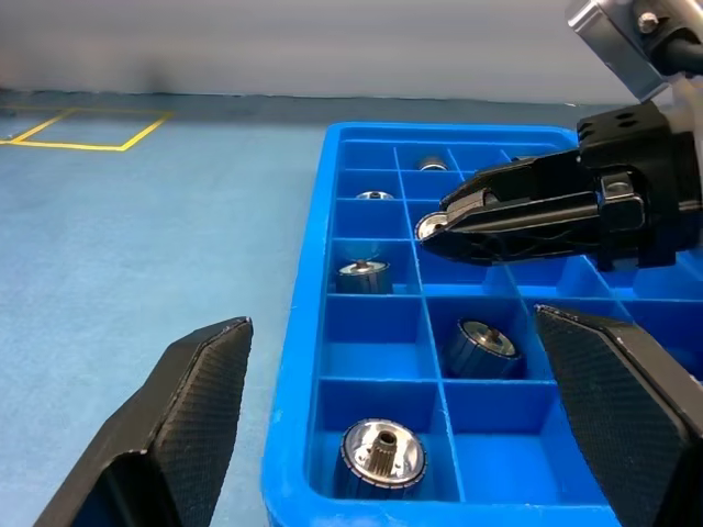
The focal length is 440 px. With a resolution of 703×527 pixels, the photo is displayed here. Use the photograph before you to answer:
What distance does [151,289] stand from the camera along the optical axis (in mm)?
288

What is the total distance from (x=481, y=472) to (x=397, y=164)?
254mm

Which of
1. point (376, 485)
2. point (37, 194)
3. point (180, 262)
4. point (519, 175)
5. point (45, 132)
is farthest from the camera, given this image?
point (45, 132)

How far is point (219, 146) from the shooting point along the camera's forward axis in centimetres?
50.3

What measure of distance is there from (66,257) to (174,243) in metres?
0.075

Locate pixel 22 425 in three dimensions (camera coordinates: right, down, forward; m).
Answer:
(-0.155, 0.074, 0.203)

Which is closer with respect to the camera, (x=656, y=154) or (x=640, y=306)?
(x=656, y=154)

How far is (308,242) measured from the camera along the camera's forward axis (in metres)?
0.234

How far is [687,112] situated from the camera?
0.153 metres

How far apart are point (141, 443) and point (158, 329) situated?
0.215 m

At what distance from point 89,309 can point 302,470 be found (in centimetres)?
20.8

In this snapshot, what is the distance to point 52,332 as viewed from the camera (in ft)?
0.827

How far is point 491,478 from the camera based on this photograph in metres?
0.180

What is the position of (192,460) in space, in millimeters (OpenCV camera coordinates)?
(-26, 31, 70)

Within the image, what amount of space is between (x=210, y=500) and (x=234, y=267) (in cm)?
24.6

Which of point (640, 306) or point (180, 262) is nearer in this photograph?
point (640, 306)

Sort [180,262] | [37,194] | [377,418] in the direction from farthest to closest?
[37,194] → [180,262] → [377,418]

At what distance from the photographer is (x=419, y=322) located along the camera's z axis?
0.754ft

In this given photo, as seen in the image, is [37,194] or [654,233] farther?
[37,194]

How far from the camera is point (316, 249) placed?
0.744 feet

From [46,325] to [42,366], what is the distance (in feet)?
0.116

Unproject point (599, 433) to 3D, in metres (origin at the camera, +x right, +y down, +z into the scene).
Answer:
(0.046, 0.030, 0.079)

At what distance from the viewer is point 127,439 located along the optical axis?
0.061 meters
